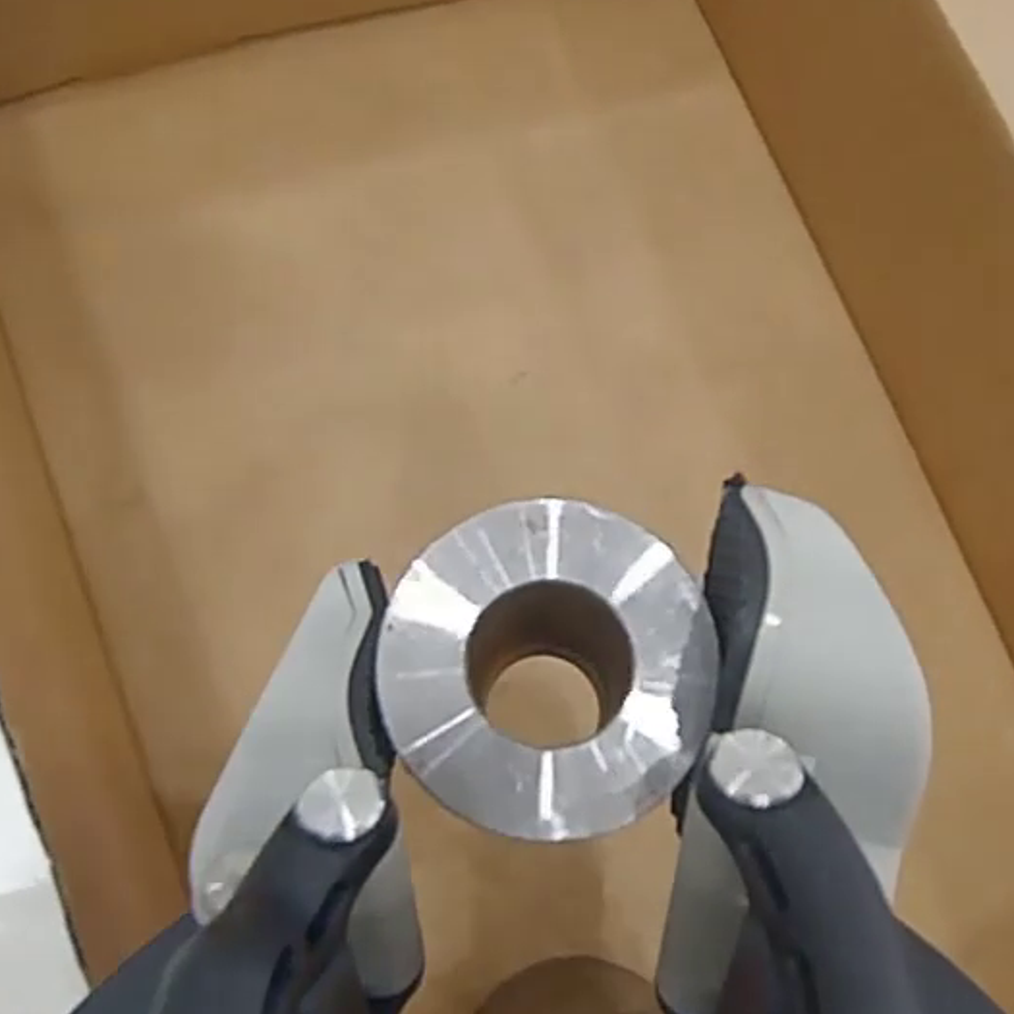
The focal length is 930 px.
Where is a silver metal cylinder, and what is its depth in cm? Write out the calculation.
Pixel: (574, 580)
Opposite edges: (493, 828), (600, 508)
Apparent span = sqrt((600 - 493)**2 + (828 - 508)**2) = 337 px
Real span ~ 4.0 cm
Distance from the camera = focal length * real span / apparent span = 930 * 4.0 / 337 = 11.0 cm
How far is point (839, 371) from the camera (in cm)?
24.4
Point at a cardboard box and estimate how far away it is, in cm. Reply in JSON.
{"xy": [926, 126], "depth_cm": 20.8}
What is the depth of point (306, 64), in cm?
23.5
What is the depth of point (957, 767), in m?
0.224
